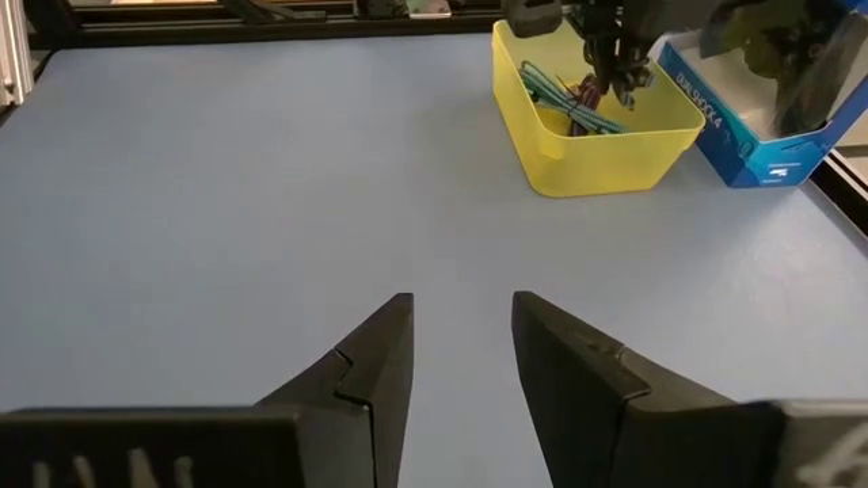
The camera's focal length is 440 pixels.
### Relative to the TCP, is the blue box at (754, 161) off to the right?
yes

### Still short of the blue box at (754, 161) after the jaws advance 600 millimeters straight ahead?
no

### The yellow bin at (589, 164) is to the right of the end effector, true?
yes

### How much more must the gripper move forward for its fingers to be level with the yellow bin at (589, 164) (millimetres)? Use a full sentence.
Looking down the gripper's axis, the fingertips are behind the yellow bin at (589, 164) by 227 millimeters.

